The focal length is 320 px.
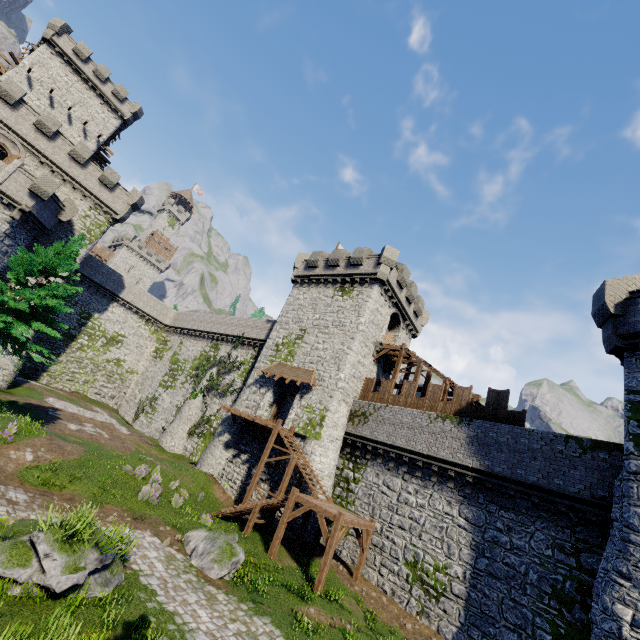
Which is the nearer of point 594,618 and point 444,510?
point 594,618

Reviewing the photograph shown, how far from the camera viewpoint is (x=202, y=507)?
66.0 ft

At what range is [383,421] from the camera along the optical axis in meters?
22.3

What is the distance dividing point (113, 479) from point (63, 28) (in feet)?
171

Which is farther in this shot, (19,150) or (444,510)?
(19,150)

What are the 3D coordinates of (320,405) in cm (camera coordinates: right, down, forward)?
(4, 637, 2386)

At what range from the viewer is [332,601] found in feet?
46.0

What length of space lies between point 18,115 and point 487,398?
43965 mm

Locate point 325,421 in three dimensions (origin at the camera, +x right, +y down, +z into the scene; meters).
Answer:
(0.40, 7.30, 23.00)

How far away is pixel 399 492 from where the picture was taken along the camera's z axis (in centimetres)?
1936

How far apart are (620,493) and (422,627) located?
1055cm

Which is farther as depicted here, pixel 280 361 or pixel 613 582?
pixel 280 361

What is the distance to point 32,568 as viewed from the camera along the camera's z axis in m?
7.78

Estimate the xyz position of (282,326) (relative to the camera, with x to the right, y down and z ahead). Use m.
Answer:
(-3.60, 0.62, 30.75)

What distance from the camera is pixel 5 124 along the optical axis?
2766cm

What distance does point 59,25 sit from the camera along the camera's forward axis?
37.8 metres

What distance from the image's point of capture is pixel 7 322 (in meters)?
17.4

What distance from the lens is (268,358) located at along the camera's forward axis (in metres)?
29.4

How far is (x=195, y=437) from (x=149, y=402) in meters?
11.4

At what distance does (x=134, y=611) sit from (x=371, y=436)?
16.2 meters

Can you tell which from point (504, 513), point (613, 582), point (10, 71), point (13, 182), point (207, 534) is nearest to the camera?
point (613, 582)

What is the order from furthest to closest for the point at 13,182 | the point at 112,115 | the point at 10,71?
the point at 112,115 > the point at 10,71 > the point at 13,182

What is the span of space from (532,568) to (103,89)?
2452 inches
